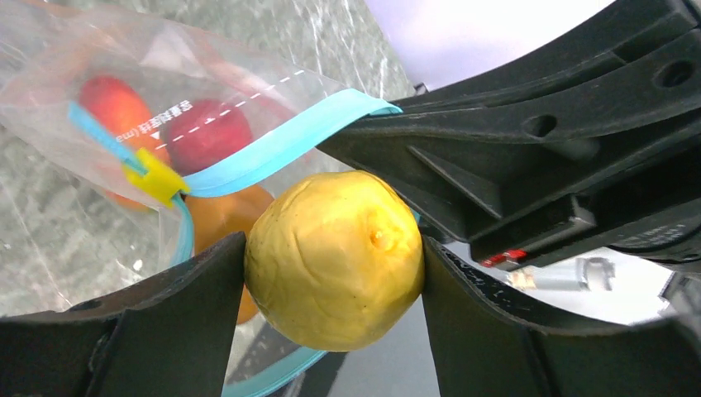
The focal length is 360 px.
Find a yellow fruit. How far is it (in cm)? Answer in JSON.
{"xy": [335, 260], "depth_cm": 11.5}
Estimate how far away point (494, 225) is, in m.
0.15
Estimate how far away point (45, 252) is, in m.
0.26
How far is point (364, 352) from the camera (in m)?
0.46
